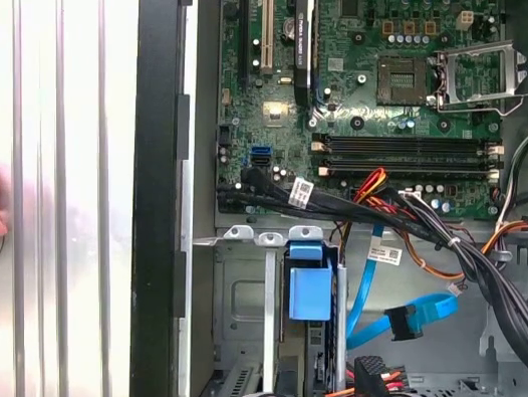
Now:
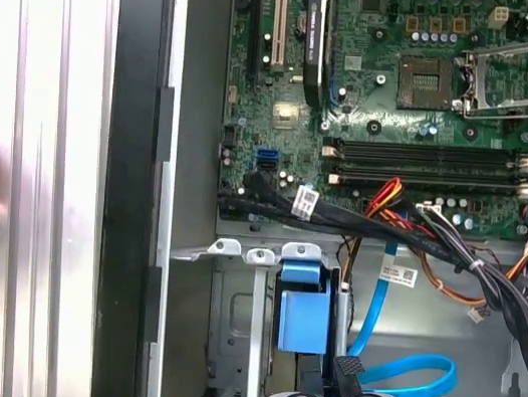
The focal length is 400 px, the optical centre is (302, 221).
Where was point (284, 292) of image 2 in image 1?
[292, 269]
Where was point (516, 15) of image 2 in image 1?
[480, 18]
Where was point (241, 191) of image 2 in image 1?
[238, 186]
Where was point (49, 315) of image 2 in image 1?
[58, 311]
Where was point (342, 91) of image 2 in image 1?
[327, 91]
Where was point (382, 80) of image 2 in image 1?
[363, 80]
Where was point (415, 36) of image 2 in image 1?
[391, 39]
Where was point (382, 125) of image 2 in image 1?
[365, 120]
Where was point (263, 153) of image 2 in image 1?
[257, 150]
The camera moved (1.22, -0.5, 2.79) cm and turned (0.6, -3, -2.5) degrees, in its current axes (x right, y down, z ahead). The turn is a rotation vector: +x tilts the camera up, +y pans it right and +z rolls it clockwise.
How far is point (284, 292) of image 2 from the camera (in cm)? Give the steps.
In image 1: (292, 269)
Lens distortion: small
With the camera's turn undone = (292, 269) rotated by (-0.6, 3, 2.5) degrees = (311, 273)
Shift in x = 311 - 284 = 27 px
Pixels from centre = 311 - 302 = 9 px
Depth = (focal length × move right - pixels from centre × move ahead) / shift = (400 × 1.22 - 9 × 2.79) / 27 = (488 - 25.11) / 27 = 462.89 / 27 = 17.1 cm
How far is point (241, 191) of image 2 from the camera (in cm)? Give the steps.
In image 1: (238, 186)
Lens distortion: small
With the camera's turn undone = (238, 186) rotated by (-0.6, 3, 2.5) degrees = (261, 188)
Shift in x = 261 - 241 = 20 px
Pixels from centre = 261 - 302 = -41 px
Depth = (focal length × move right - pixels from centre × move ahead) / shift = (400 × 1.22 - (-41) × 2.79) / 20 = (488 - (-114.39)) / 20 = 602.39 / 20 = 30.1 cm
